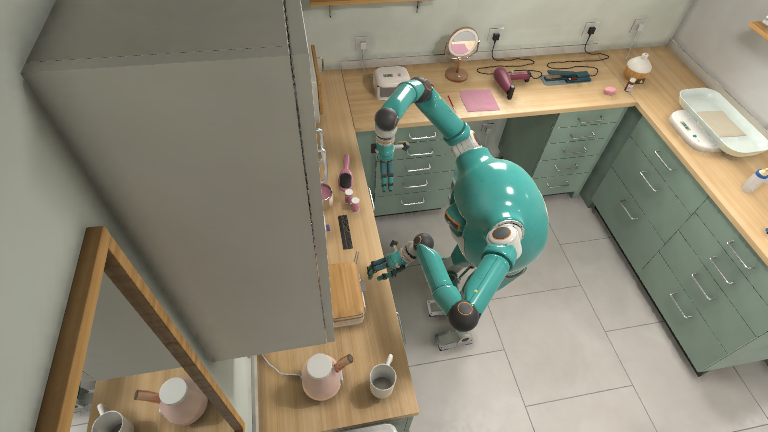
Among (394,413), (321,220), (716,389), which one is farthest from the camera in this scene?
(716,389)

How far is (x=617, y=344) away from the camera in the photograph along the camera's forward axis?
8.441 feet

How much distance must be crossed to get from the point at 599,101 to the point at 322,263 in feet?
7.539

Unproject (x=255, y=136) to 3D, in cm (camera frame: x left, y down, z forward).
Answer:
(15.2, -9.4, 54.2)

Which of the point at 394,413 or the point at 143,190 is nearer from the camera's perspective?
the point at 143,190

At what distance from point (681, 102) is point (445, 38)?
1315 millimetres

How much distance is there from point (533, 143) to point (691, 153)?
2.745 ft

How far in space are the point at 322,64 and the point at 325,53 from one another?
189 millimetres

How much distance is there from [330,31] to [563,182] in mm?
1761

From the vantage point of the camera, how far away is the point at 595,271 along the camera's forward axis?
112.97 inches

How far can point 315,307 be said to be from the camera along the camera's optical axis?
89.7cm

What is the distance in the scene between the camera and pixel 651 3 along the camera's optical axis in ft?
8.786

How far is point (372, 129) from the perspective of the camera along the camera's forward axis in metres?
2.339

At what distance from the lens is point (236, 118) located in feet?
1.695

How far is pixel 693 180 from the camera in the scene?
2266mm

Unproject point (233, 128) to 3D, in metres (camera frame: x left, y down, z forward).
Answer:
(0.173, -0.100, 0.526)

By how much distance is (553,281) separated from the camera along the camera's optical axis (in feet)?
9.219

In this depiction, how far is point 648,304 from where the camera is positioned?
274.1 centimetres

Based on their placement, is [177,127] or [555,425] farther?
[555,425]

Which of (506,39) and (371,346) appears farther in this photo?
(506,39)

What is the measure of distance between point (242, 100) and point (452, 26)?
2.309 meters

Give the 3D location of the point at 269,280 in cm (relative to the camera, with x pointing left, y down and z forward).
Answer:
(19.7, 11.1, 79.0)

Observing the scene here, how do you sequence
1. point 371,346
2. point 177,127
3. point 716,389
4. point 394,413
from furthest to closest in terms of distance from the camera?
point 716,389, point 371,346, point 394,413, point 177,127
